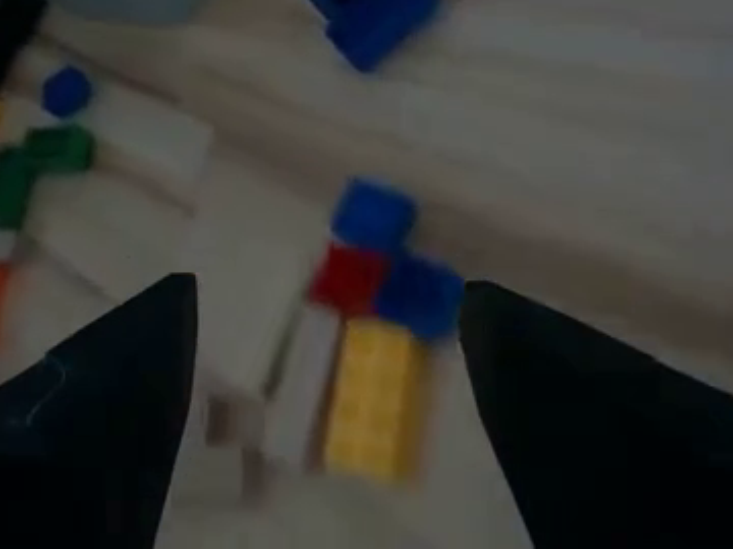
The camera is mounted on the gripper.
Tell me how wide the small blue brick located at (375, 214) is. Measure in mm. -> 40 mm
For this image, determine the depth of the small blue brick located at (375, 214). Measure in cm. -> 33 cm
